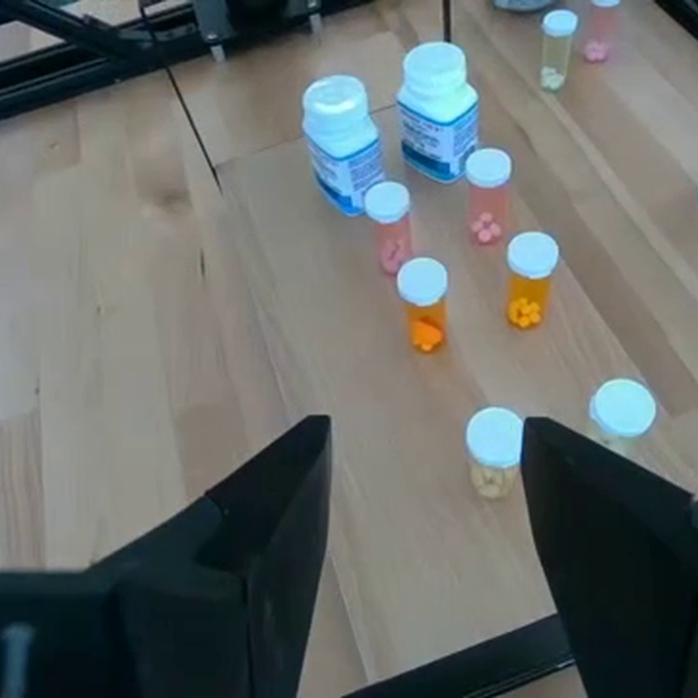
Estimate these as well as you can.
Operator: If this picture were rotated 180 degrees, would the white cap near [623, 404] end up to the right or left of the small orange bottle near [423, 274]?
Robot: Left
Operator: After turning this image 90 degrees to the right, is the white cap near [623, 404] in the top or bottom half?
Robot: Bottom
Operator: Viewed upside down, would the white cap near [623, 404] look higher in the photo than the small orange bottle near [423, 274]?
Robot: Yes
